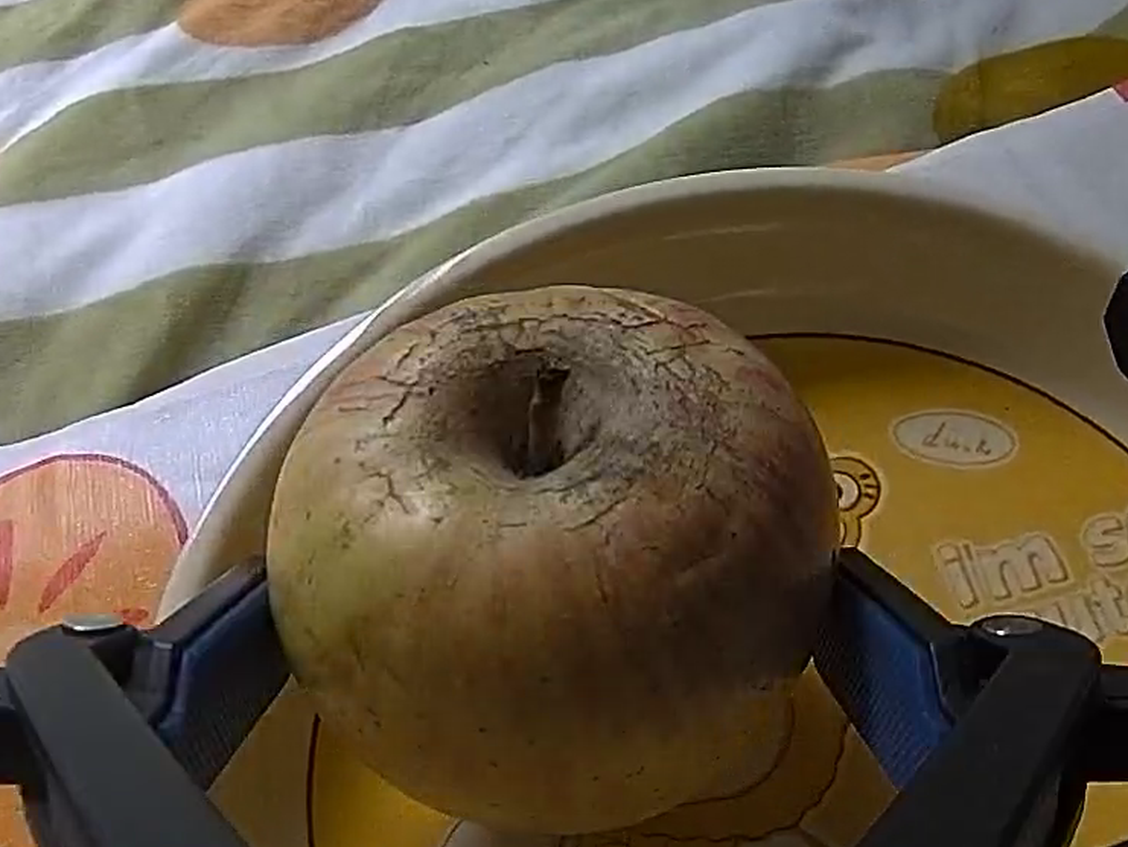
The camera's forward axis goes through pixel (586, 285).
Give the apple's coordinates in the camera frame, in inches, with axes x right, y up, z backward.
[0.0, -0.9, -4.4]
